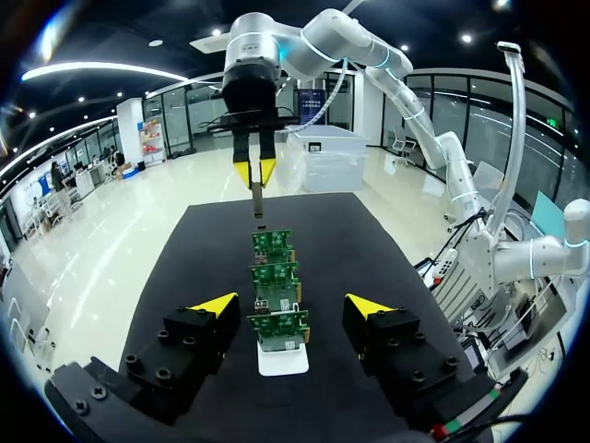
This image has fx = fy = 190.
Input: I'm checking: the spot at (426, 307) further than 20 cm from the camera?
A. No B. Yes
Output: B
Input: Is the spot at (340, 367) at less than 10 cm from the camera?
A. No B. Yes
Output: A
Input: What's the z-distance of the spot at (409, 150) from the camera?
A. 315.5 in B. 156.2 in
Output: B
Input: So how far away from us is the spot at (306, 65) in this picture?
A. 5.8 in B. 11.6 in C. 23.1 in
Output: B
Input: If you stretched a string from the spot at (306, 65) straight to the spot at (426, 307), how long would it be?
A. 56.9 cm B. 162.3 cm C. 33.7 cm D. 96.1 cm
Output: A
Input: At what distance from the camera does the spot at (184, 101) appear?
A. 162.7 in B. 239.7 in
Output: A
